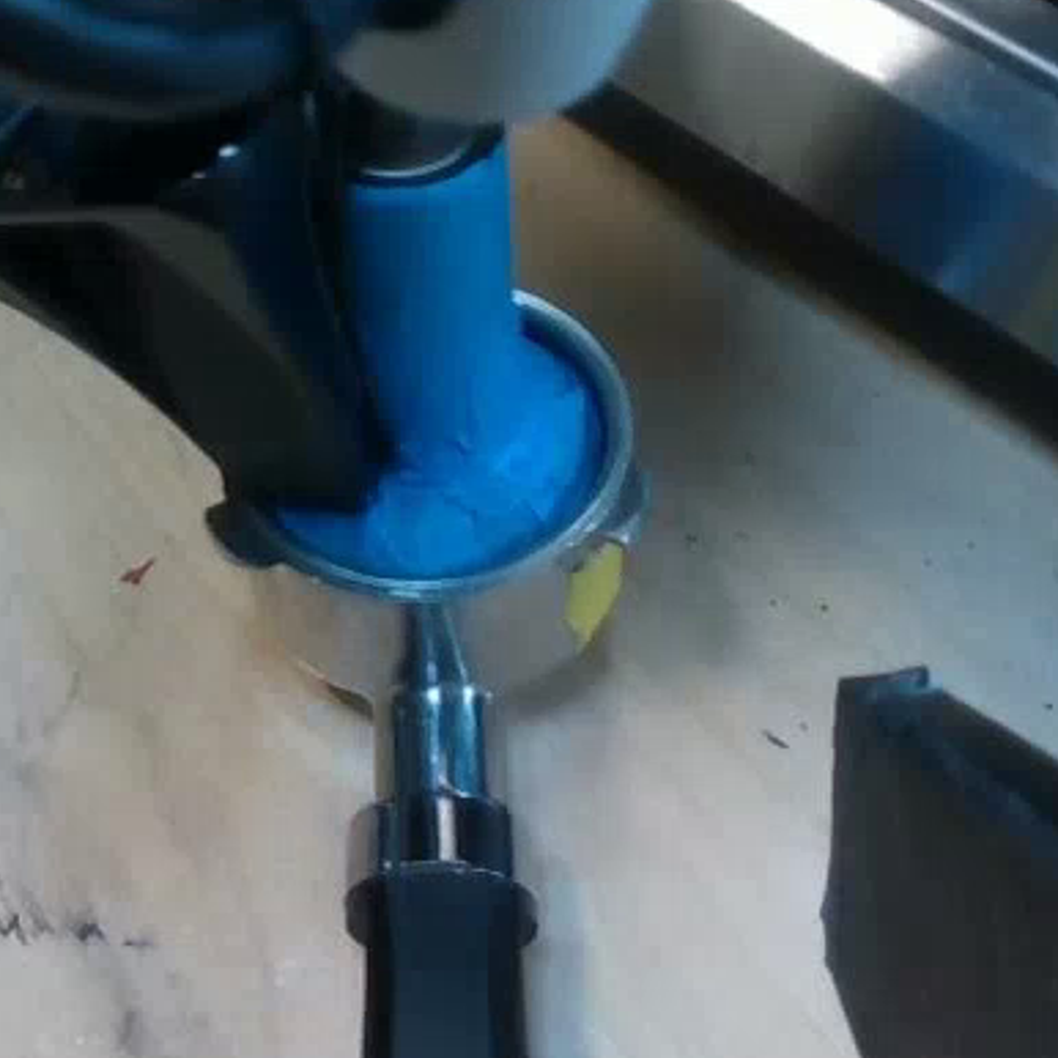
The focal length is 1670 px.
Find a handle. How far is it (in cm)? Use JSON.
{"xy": [439, 927], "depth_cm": 21.6}
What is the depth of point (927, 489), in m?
0.273
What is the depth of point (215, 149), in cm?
16.7
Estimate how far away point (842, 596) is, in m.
0.263
